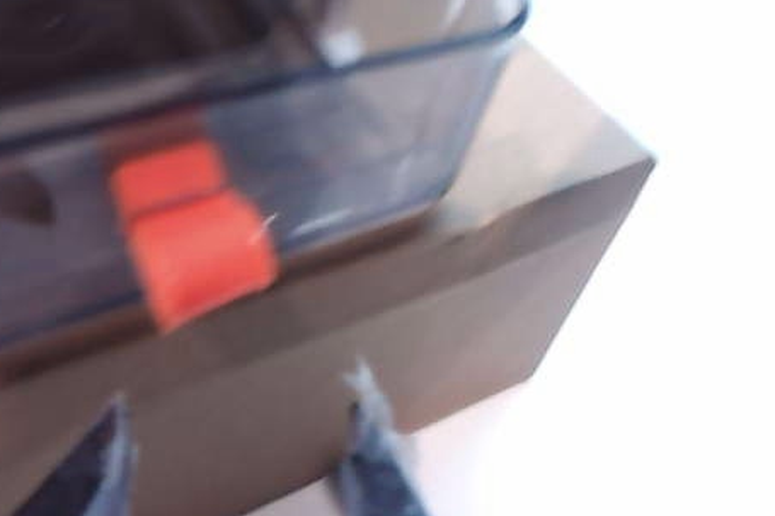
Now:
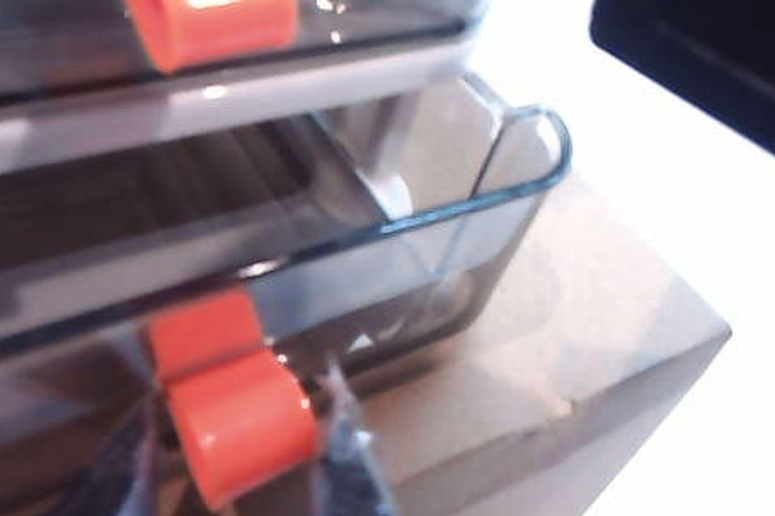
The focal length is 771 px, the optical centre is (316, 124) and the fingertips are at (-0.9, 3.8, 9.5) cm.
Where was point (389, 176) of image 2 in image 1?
[340, 27]
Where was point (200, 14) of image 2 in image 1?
out of view
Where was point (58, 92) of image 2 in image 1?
out of view
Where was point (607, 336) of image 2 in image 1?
[537, 160]
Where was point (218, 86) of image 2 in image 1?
out of view
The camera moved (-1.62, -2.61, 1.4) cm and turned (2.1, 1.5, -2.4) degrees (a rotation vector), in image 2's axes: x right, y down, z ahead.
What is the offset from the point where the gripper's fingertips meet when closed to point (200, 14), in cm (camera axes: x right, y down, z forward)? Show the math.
Match in image 1: out of view, so can't triangulate
Depth ≈ 8.7 cm
Right of the camera = (x - centre x) · depth / focal length = (200 - 316) · 8.7 / 771 = -1.3 cm
Down from the camera = (y - centre y) · depth / focal length = (14 - 124) · 8.7 / 771 = -1.2 cm
From the fingertips = (right, down, depth) - fingertips = (-1.3, -1.2, 8.7) - (-0.9, 3.8, 9.5) = (-0.4, -5.0, -0.8) cm
Between the fingers? no
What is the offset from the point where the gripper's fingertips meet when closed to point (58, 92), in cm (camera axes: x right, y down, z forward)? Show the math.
Match in image 1: out of view, so can't triangulate
Depth ≈ 9.8 cm
Right of the camera = (x - centre x) · depth / focal length = (58 - 316) · 9.8 / 771 = -3.3 cm
Down from the camera = (y - centre y) · depth / focal length = (92 - 124) · 9.8 / 771 = -0.4 cm
From the fingertips = (right, down, depth) - fingertips = (-3.3, -0.4, 9.8) - (-0.9, 3.8, 9.5) = (-2.4, -4.2, 0.3) cm
Between the fingers? no
